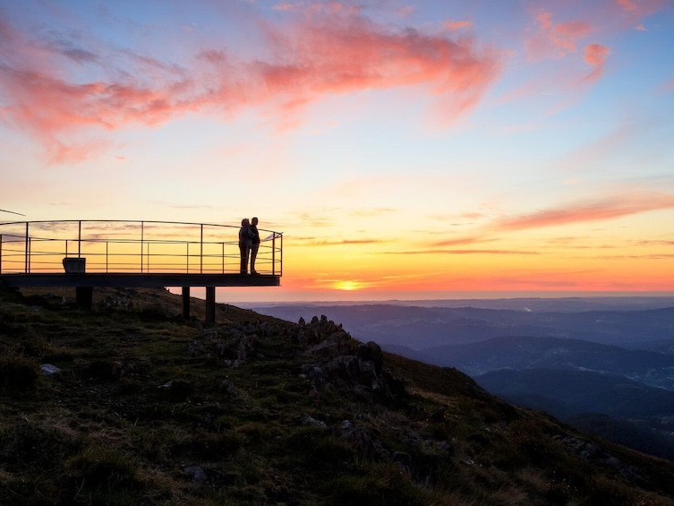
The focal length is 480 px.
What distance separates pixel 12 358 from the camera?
1148 cm

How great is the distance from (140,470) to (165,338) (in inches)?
433

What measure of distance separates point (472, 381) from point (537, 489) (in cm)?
2628

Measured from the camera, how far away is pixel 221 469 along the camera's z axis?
876cm

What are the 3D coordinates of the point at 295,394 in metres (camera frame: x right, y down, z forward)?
(-1.15, 3.96, 13.41)

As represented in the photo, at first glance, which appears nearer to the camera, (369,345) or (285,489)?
(285,489)

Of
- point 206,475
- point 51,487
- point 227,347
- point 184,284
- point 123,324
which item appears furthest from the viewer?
point 184,284

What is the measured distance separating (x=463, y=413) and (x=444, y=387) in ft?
36.2

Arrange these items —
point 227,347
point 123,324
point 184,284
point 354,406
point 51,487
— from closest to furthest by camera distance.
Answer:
point 51,487 < point 354,406 < point 227,347 < point 123,324 < point 184,284

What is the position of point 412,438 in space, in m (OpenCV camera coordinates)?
(1.92, 4.75, 12.25)

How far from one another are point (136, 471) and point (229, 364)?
7.83m

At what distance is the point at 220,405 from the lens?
38.3 feet

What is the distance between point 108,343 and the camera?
659 inches

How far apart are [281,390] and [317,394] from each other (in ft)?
3.38

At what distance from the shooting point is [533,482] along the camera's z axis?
38.2 feet

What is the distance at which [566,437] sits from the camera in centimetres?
2133

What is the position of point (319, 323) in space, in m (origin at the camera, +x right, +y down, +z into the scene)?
(-0.77, 3.04, 20.54)

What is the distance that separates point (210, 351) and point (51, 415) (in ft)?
22.8

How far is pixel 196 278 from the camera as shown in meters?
25.0

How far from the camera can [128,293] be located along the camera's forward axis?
38.0 m

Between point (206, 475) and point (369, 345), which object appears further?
point (369, 345)

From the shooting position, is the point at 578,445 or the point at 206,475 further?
the point at 578,445

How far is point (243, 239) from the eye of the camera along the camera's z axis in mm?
26047
